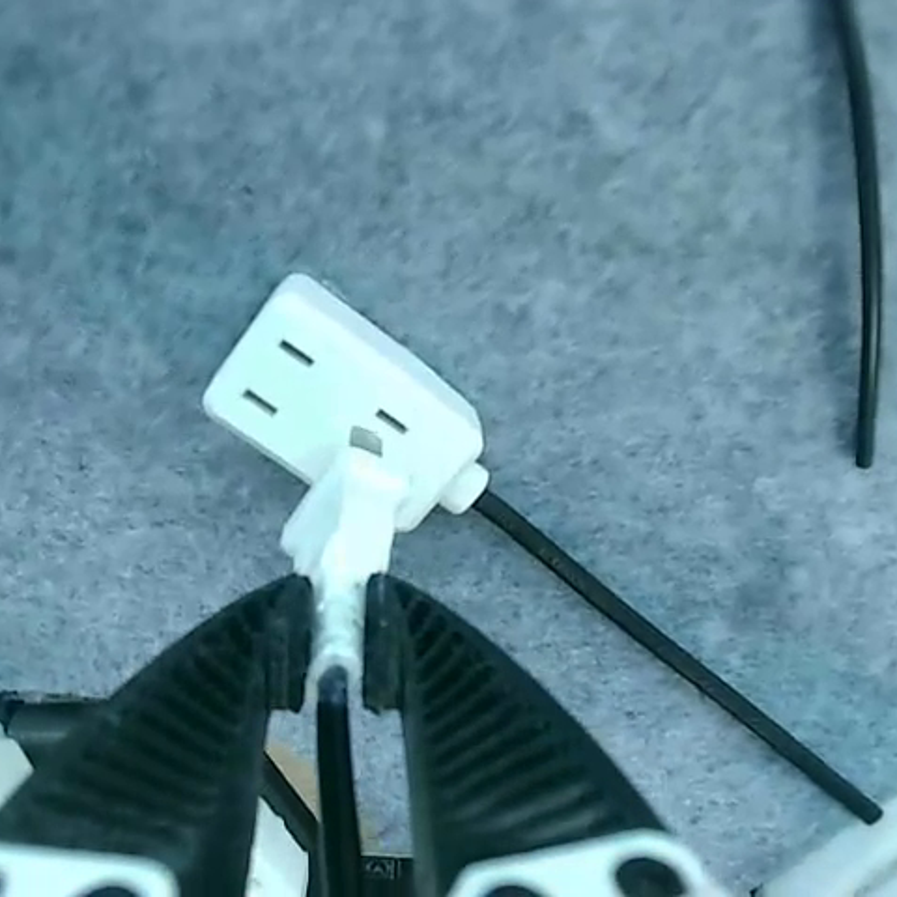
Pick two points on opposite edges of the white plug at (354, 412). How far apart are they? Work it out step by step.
Real span ≈ 5.5 cm
Endpoints: (243, 334), (475, 498)
Span in the image = √((475 − 243)² + (498 − 334)²) = 284 px
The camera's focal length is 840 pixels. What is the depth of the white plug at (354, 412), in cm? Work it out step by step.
Distance = focal length × real span ÷ span in the image = 840 × 5.5 ÷ 284 = 16.3 cm
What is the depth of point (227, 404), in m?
0.15
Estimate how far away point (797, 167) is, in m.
0.15
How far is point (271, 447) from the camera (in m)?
0.16
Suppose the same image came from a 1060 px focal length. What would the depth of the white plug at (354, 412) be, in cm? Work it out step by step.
Distance = focal length × real span ÷ span in the image = 1060 × 5.5 ÷ 284 = 20.5 cm
